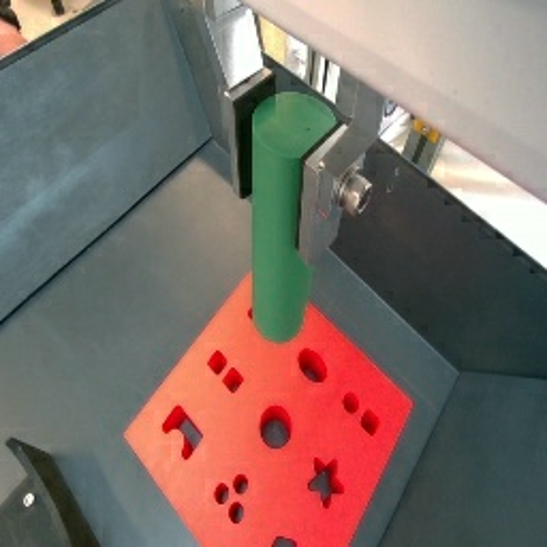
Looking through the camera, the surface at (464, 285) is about 387 millimetres away.
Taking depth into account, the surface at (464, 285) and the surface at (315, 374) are 196 millimetres apart.
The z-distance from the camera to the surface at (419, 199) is 392 millimetres.
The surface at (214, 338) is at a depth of 403 millimetres.
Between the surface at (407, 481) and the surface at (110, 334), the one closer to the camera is the surface at (407, 481).
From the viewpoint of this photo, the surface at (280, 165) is 120 millimetres away.
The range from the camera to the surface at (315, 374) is 431 millimetres.
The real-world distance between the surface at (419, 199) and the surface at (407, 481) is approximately 250 millimetres.
